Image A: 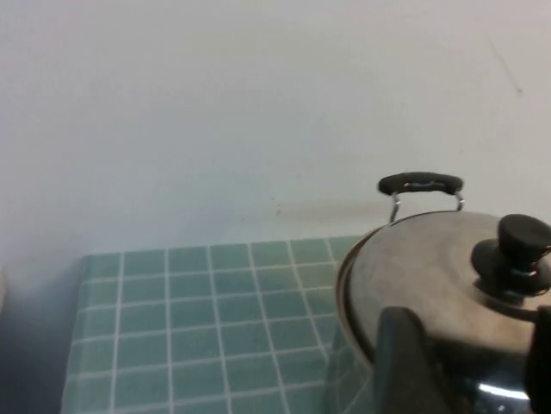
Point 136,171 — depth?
57.0 cm
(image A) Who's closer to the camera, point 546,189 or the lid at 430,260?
the lid at 430,260
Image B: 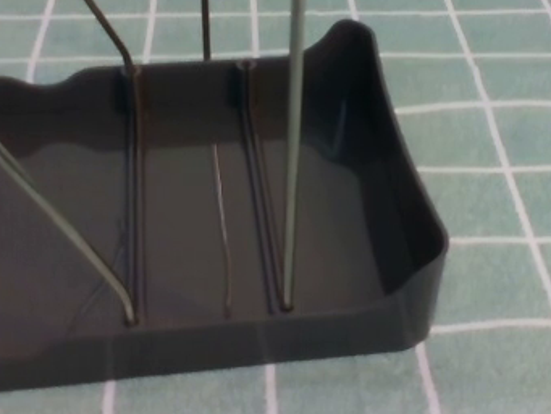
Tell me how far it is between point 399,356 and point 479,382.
2.7 cm
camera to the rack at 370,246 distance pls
36.4 cm
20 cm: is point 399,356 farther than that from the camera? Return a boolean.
true
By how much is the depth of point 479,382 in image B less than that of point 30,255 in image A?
28.6 cm
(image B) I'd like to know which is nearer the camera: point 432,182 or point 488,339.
point 488,339
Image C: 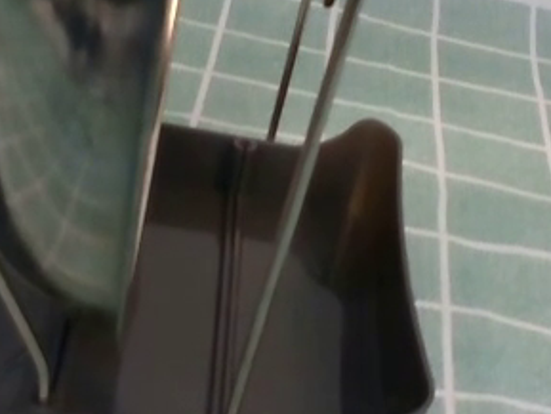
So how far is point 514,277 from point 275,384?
11.5 cm
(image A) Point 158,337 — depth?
50.9 cm
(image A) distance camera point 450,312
33.4 cm
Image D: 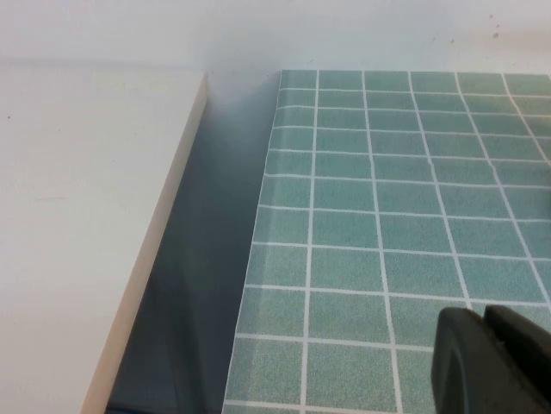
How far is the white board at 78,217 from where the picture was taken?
40.3 cm
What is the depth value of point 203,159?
68.1 cm
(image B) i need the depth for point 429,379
31.9 cm
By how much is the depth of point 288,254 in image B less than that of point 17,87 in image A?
14.3 cm
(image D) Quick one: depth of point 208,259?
78.5 cm
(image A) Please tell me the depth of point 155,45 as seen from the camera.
49.4 cm
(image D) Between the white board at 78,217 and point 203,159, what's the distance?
29.4 cm
